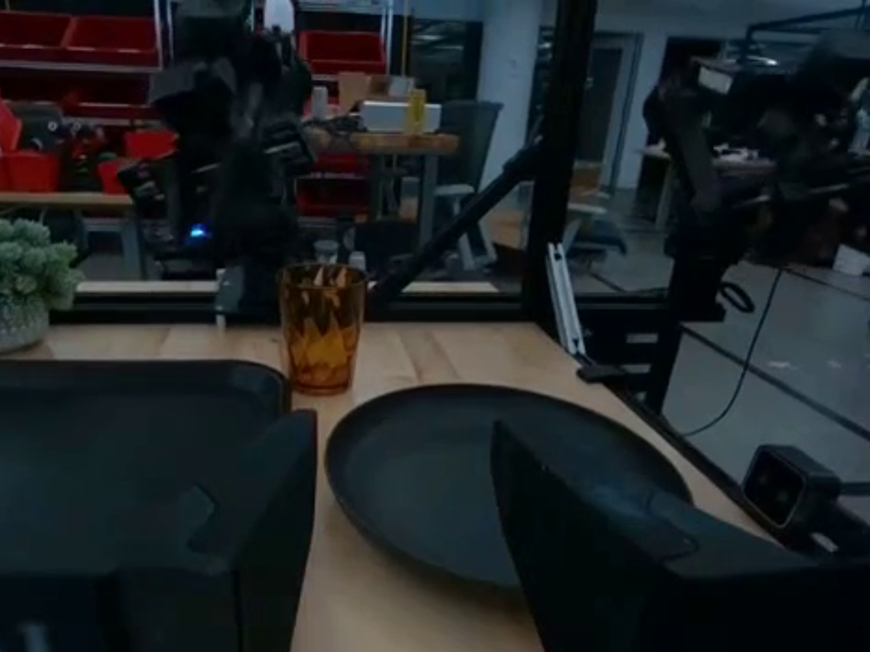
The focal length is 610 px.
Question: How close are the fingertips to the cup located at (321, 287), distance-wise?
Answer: roughly 17.4 in

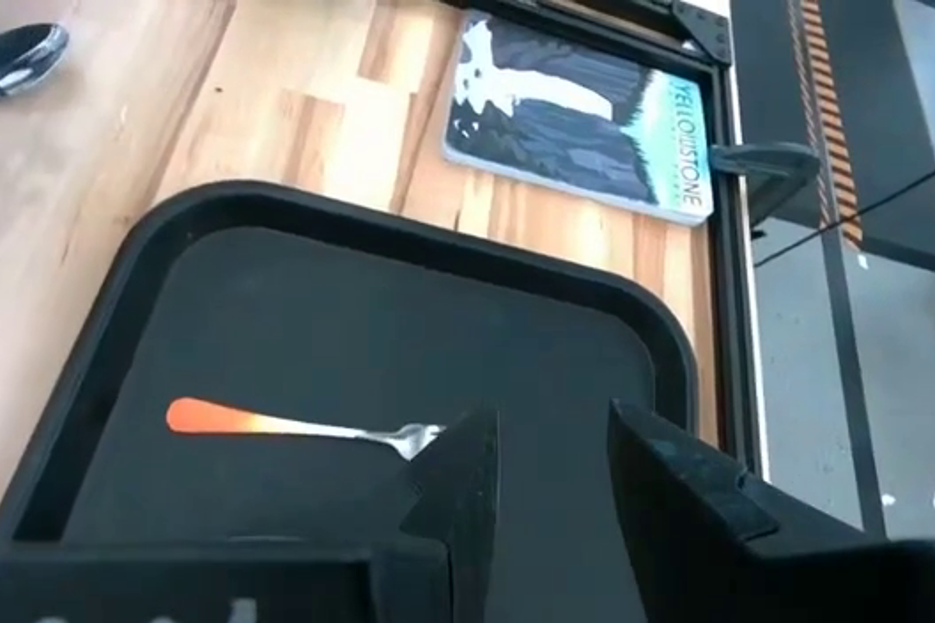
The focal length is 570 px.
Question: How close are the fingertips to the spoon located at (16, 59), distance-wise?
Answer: roughly 16.5 in

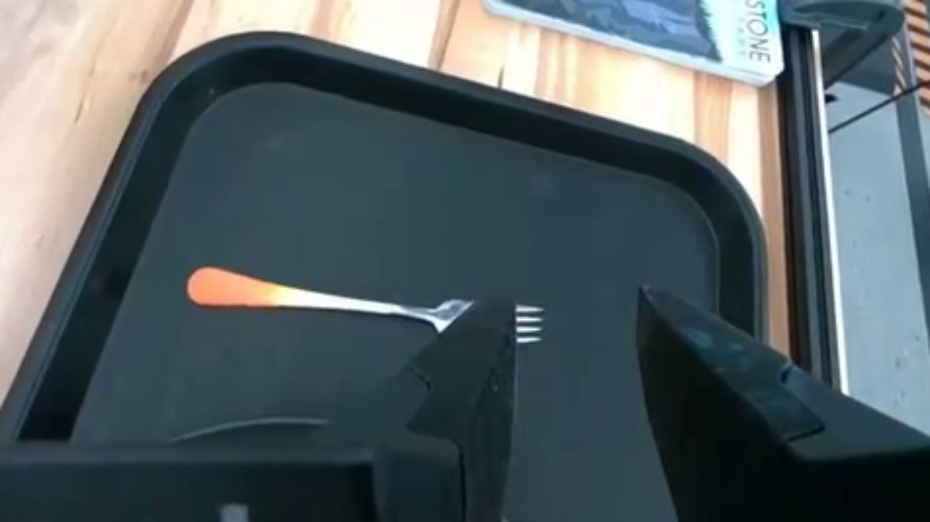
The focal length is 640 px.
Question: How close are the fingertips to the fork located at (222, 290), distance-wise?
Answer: roughly 10.2 in

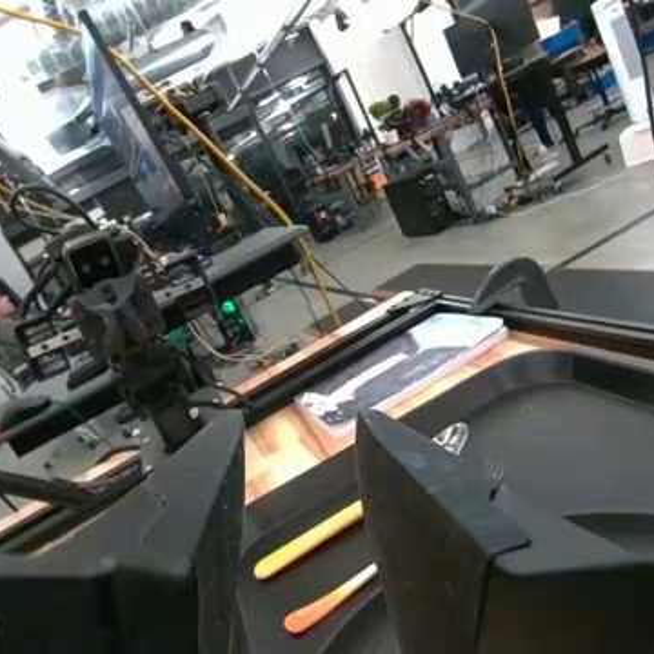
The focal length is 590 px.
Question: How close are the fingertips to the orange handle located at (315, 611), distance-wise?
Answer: roughly 12.3 in

